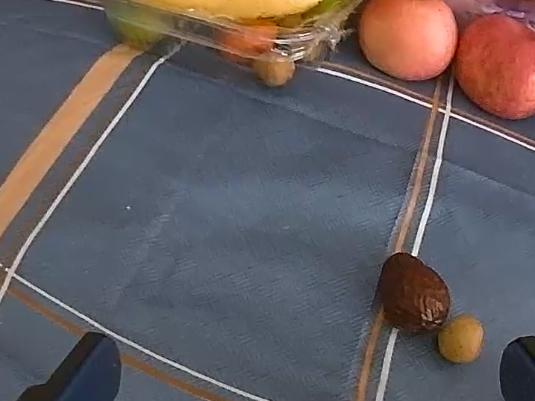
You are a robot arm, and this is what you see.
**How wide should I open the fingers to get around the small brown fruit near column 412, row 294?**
3.9 cm

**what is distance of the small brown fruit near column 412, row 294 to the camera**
I'd estimate 20.8 cm.

